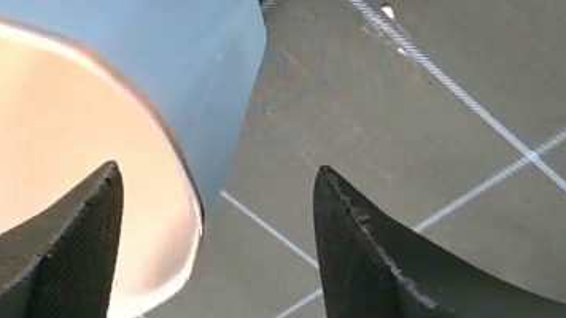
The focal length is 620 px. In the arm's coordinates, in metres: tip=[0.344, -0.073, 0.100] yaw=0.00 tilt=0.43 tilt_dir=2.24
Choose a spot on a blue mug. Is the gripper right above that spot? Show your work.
Blue mug: pixel (115, 45)
Going straight down, the gripper lands at: (216, 176)
Gap right in the image ~ -0.015 m
Gap up in the image ~ 0.039 m
Image right, in the arm's axes = (cos(yaw), sin(yaw)) = (cos(0.00), sin(0.00)) = (1.000, 0.000)
Image up, in the arm's axes = (-sin(yaw), cos(yaw)) = (0.000, 1.000)
Move = gap right * image right + gap up * image up = -0.015 * (1.000, 0.000) + 0.039 * (0.000, 1.000) = (-0.015, 0.039) m
Target = tip + move = (0.344, -0.073) + (-0.015, 0.039) = (0.329, -0.034) m
Distance to move = sqrt((-0.015)**2 + 0.039**2) = 0.042 m
Lined up (within 0.02 m)? 0.042 >= 0.02, so no
